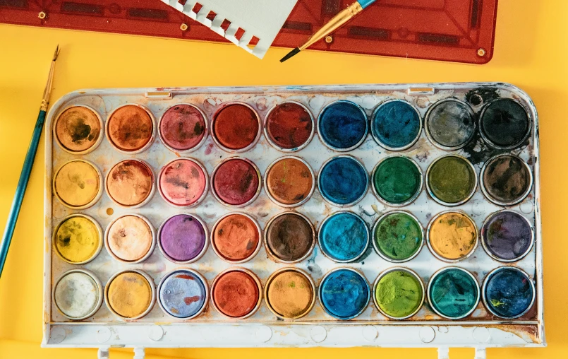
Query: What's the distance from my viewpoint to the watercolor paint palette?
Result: 15.4 inches.
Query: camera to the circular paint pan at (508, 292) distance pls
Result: 15.2 inches.
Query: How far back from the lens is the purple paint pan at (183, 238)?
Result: 15.3 inches.
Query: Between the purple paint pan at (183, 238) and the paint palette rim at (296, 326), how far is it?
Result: 3.2 inches.
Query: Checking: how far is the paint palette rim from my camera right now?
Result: 15.4 inches.
